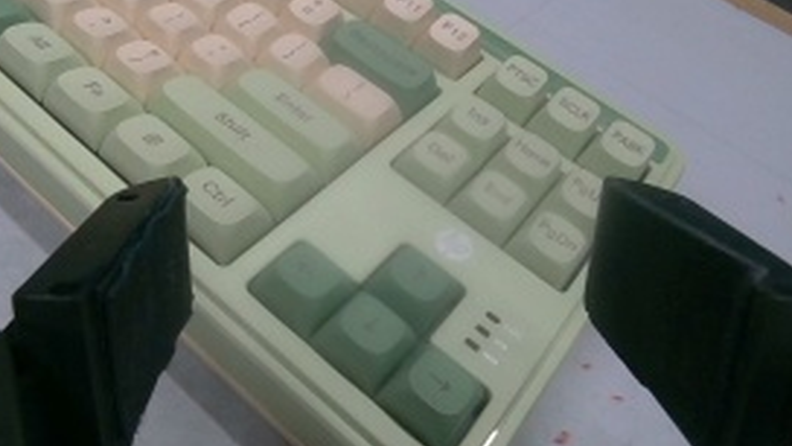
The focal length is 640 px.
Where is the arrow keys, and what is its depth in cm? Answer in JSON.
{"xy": [374, 325], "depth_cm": 13.9}
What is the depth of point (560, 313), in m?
0.160
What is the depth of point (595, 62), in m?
0.296
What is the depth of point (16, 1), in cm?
18.4
